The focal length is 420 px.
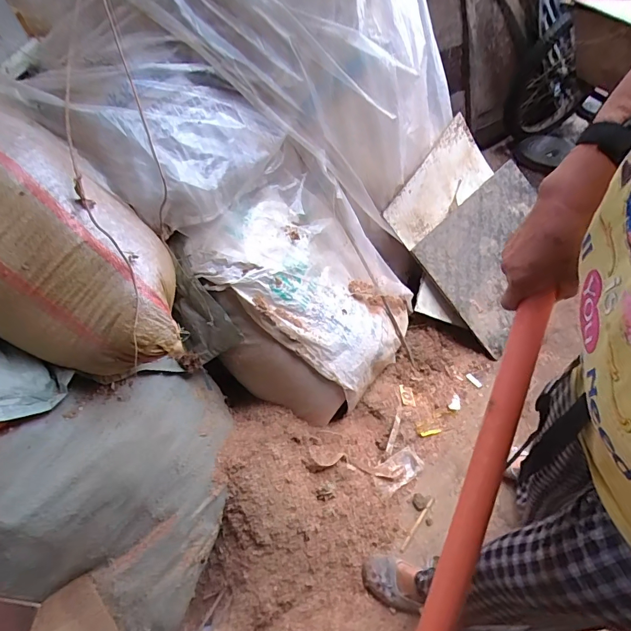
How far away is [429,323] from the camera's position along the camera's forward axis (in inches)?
56.10

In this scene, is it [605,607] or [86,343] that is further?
[86,343]

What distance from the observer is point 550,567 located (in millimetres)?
491

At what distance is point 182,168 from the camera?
0.770 m

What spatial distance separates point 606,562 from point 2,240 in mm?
869

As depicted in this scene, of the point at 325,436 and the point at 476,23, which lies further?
the point at 476,23

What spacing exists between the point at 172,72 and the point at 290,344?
0.572 meters

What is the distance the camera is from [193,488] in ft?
2.804

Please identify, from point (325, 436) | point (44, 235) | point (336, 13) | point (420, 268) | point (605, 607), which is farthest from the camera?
point (420, 268)

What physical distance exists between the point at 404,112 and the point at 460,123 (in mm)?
309

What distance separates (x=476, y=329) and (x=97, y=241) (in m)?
1.132

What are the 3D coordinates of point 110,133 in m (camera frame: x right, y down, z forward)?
(-0.358, -0.319, 0.727)

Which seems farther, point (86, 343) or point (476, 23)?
point (476, 23)

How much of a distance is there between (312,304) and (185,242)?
0.990 ft

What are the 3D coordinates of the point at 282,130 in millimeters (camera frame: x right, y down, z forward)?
(-71, -405, 908)

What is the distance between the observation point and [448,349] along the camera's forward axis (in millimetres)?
1390

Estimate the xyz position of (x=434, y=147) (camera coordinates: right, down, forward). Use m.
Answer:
(0.378, -0.532, 1.315)

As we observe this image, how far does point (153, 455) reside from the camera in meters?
0.798

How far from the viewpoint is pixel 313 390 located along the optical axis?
102.5 cm

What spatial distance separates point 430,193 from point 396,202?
0.145 metres

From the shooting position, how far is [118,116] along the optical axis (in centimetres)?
72.4

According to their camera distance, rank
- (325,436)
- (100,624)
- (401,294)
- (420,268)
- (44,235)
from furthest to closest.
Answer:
(420,268)
(401,294)
(325,436)
(100,624)
(44,235)

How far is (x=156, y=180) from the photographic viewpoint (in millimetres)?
761
